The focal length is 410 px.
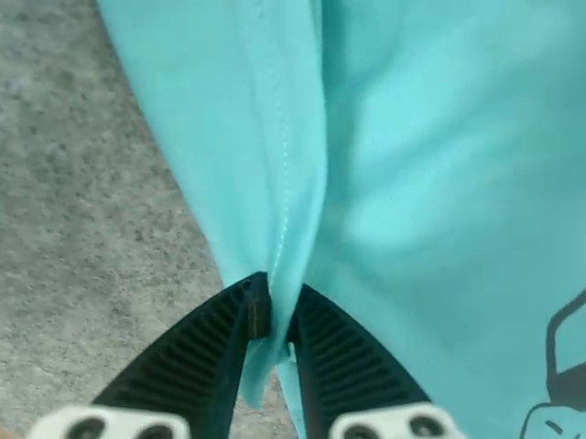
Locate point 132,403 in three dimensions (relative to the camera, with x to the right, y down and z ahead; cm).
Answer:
(-3.2, 3.5, 7.8)

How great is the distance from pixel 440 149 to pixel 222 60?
0.202 ft

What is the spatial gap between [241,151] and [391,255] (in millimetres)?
56

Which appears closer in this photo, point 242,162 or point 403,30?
point 403,30

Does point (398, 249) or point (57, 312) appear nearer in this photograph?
point (398, 249)

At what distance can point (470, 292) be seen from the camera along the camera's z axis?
13.5 cm

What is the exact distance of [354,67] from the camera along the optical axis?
10.1 cm

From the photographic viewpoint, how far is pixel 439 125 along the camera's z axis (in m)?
0.108

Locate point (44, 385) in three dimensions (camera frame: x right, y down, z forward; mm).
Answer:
(-112, 72, 179)

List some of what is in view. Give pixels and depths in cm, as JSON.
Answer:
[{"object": "teal shirt", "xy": [412, 183], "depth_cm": 11.7}]

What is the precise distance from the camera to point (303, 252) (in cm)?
12.6

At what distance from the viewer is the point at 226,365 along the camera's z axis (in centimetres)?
9.2

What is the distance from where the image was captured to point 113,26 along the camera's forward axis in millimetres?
103

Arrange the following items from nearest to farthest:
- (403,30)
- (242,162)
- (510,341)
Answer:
(403,30)
(242,162)
(510,341)

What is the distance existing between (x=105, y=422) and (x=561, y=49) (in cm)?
12.5

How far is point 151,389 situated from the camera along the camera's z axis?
0.271 ft

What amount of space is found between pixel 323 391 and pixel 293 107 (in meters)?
0.069

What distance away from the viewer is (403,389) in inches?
3.34
